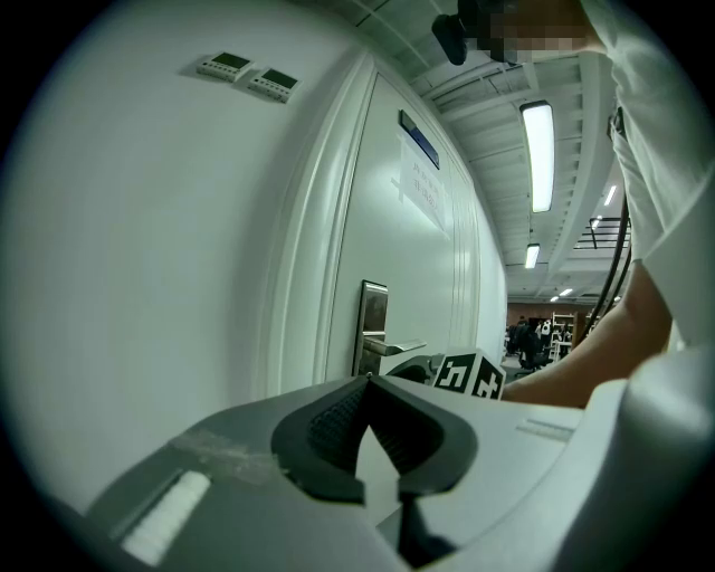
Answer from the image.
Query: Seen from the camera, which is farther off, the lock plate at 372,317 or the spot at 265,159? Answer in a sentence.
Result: The lock plate at 372,317 is the more distant one.
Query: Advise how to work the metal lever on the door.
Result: Press down gently, then push or pull
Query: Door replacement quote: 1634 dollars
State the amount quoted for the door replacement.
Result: 1634 dollars
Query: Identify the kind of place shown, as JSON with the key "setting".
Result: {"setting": "indoor office or workspace"}
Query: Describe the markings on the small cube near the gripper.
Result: Black-and-white square marker patterns
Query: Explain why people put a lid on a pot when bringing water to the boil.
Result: A lid traps heat and steam, so the water boils faster and uses less energy.
